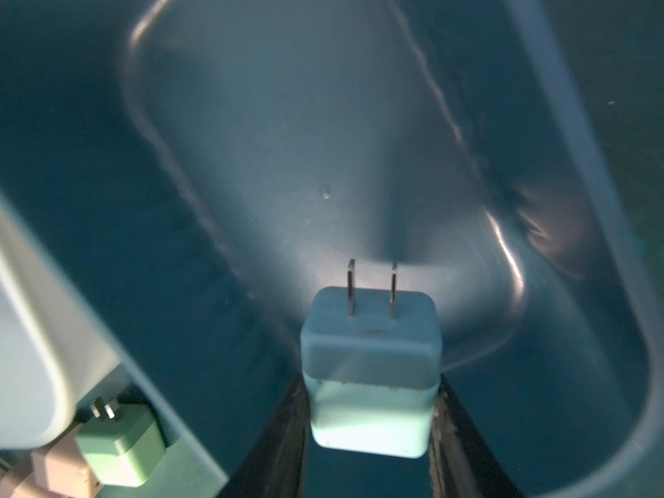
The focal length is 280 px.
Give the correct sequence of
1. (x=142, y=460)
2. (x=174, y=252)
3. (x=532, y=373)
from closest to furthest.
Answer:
1. (x=532, y=373)
2. (x=174, y=252)
3. (x=142, y=460)

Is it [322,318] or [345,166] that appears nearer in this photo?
[322,318]

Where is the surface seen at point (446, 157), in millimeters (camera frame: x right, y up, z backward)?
(53, 39, -123)

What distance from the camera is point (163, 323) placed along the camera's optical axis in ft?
0.406

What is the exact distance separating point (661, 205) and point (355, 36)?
0.489 feet

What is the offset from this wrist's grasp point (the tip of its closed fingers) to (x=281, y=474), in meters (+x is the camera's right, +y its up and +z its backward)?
(-0.026, -0.006, 0.021)

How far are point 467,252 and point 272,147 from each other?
109mm

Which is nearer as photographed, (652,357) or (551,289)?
(652,357)

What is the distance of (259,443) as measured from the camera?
0.248 feet

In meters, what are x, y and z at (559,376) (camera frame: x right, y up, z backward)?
(0.090, -0.047, -0.105)

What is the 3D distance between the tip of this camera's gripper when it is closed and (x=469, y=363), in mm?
78

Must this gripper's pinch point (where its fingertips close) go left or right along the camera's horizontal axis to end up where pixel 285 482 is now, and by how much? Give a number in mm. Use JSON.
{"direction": "left", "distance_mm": 26}

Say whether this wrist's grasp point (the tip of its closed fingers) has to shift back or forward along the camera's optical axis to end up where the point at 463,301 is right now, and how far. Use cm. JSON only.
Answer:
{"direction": "forward", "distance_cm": 4.5}

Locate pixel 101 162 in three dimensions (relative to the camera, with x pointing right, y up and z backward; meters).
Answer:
(-0.097, 0.034, -0.127)

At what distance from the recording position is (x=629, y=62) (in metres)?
0.095

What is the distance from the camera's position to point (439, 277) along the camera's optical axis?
140mm

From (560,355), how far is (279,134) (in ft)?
0.506

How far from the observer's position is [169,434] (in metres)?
0.235

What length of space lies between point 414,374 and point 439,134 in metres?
0.096

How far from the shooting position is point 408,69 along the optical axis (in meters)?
0.117

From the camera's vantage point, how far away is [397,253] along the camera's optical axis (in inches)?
5.57

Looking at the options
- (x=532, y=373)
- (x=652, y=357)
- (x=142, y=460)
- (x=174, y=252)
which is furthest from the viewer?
(x=142, y=460)

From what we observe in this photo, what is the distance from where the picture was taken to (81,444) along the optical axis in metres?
0.217

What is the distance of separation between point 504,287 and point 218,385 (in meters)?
0.141

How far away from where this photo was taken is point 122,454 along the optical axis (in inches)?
8.34

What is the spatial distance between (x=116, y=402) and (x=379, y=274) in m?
0.225

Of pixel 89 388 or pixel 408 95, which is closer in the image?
pixel 408 95
